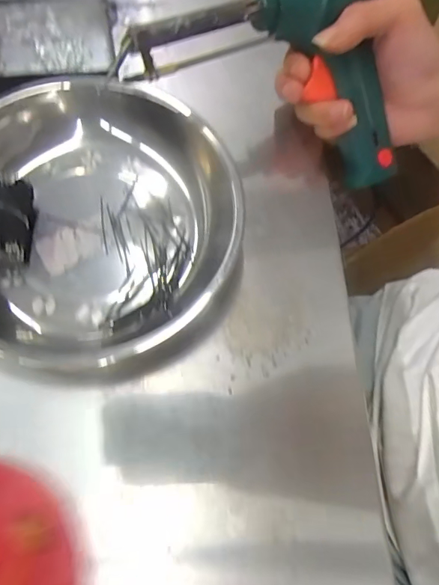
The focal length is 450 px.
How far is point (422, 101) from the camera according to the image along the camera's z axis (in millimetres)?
314

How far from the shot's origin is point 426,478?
1.073 ft

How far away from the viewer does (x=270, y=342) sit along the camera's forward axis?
0.56m

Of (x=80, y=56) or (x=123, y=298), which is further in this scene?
(x=80, y=56)

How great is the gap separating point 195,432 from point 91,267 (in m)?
0.32

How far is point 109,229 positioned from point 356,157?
0.604 ft

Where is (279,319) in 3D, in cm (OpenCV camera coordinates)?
(7.3, 3.4, 56.0)

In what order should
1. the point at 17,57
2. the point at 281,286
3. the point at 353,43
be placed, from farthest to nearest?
the point at 281,286, the point at 17,57, the point at 353,43

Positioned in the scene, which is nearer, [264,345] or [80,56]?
[80,56]

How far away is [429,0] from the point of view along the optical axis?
871mm

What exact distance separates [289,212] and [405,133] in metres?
0.18

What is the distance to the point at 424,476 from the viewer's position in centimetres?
32.8

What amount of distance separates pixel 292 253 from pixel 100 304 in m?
0.31

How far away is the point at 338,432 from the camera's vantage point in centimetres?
56.0

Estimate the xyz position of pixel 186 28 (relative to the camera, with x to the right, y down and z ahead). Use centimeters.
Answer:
(-1.9, -15.1, 26.0)

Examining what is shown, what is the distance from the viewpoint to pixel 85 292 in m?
0.28

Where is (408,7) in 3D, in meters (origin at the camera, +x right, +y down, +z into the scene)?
(0.114, -0.173, 0.281)

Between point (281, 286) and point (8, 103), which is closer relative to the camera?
point (8, 103)

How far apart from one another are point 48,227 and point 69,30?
0.17 m

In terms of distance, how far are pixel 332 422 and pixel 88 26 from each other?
490 millimetres

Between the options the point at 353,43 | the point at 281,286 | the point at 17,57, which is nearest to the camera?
the point at 353,43

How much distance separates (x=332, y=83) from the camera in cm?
30.2

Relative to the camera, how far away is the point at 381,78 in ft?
1.02
